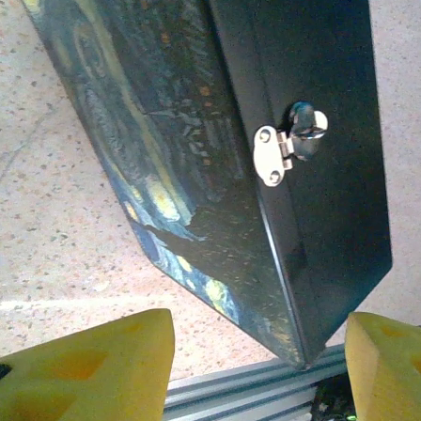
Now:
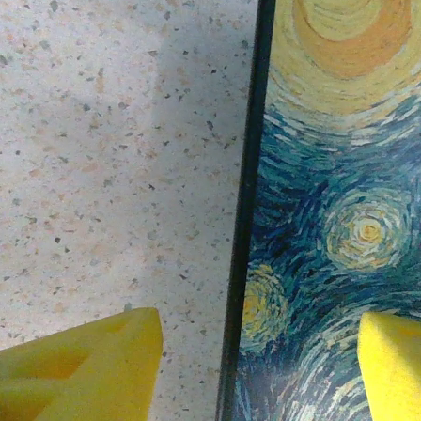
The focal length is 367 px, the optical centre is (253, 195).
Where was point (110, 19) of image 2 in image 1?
out of view
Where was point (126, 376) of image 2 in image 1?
on the gripper
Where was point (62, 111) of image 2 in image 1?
out of view
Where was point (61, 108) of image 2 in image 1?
out of view
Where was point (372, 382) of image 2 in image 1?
on the gripper
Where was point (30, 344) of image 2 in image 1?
on the gripper
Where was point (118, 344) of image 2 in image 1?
on the gripper
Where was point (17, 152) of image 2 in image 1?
out of view
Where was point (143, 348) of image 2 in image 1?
on the gripper
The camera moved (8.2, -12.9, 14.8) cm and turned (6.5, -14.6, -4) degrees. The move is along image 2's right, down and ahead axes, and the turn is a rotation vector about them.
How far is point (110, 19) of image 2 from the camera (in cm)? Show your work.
Match in image 1: out of view, so can't triangulate
Estimated depth ~ 13.5 cm
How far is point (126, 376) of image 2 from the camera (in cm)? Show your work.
Match in image 1: it moves with the camera, so can't triangulate
Estimated depth ~ 7.2 cm
